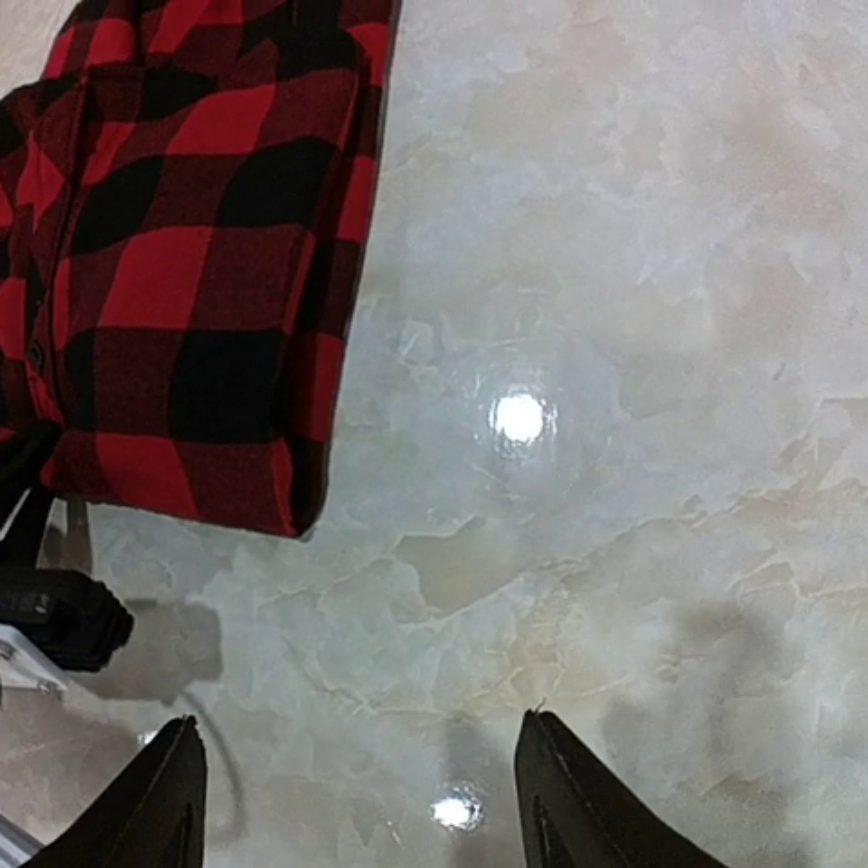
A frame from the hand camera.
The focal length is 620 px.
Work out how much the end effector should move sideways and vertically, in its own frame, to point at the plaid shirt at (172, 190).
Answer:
Left by 7.4 centimetres, then up by 7.9 centimetres.
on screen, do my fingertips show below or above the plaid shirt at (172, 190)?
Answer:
Below.
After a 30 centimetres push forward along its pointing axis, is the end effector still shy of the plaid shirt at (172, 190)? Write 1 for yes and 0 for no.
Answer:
0
